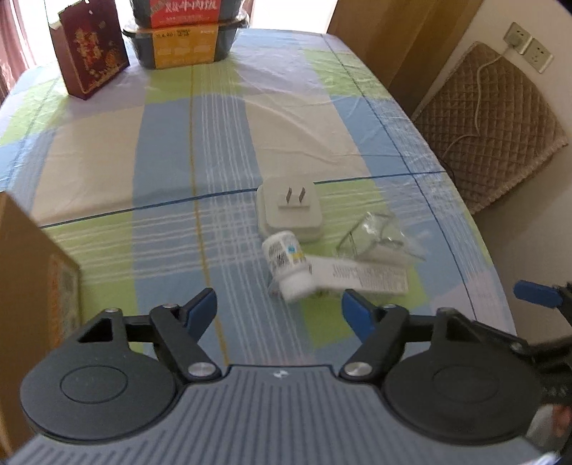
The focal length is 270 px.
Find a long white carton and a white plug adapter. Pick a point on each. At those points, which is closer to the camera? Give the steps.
Long white carton: pixel (361, 278), depth: about 21.9 cm
White plug adapter: pixel (290, 211), depth: about 25.0 cm
Compare the depths: 21.9 < 25.0
Answer: long white carton
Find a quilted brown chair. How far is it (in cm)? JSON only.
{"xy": [490, 132], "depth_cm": 56.0}
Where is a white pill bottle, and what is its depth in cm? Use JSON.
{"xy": [287, 267], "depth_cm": 18.4}
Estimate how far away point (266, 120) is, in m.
0.34
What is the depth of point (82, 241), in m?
0.22
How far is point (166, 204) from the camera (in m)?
0.26
